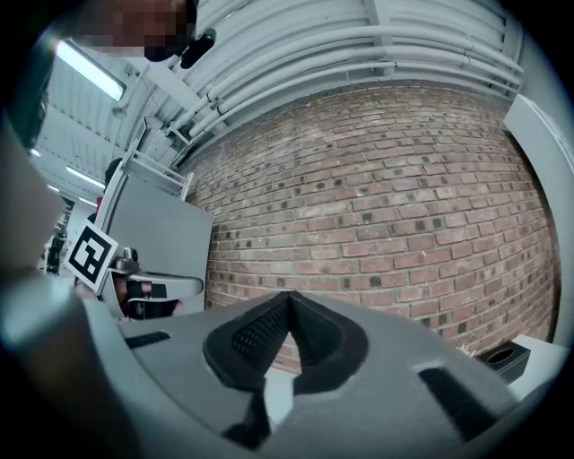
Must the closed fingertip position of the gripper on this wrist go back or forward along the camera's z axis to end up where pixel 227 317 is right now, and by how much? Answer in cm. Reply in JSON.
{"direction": "back", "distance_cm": 4.2}

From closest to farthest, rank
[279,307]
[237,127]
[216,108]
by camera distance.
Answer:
1. [279,307]
2. [216,108]
3. [237,127]

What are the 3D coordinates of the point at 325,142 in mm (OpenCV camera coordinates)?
(196, -448, 668)

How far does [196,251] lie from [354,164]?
88.9 cm

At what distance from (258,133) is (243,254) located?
3.123 ft

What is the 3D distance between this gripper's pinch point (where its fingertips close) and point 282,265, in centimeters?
47.3

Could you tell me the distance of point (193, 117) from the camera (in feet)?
3.635

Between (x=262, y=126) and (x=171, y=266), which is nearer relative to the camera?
(x=171, y=266)

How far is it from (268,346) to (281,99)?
1.569 m

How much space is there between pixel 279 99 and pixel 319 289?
154.1 cm

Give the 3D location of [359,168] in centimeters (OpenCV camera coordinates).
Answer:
(31.4, -25.1, 54.8)

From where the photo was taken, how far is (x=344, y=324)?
2.27 inches

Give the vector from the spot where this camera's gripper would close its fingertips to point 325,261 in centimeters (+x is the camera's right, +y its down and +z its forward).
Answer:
(14.3, 8.7, 39.3)

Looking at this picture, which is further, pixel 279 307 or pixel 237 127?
pixel 237 127

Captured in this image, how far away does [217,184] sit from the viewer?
97.6cm

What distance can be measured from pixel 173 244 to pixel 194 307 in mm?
330

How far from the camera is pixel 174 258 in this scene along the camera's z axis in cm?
50.0

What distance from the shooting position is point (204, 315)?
6.4 centimetres

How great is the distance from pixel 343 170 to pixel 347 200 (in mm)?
153

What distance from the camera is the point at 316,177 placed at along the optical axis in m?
0.625

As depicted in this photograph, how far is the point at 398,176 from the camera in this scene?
465 millimetres

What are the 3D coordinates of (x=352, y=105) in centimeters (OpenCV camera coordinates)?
(41.7, -79.6, 68.2)

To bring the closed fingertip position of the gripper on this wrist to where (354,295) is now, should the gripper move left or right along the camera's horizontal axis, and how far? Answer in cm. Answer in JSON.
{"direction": "right", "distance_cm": 23.7}

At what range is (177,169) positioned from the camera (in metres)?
1.650

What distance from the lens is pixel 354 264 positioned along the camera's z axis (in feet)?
1.486

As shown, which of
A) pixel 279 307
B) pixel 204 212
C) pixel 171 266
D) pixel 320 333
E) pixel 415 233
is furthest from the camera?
pixel 204 212

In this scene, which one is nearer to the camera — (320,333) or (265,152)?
(320,333)
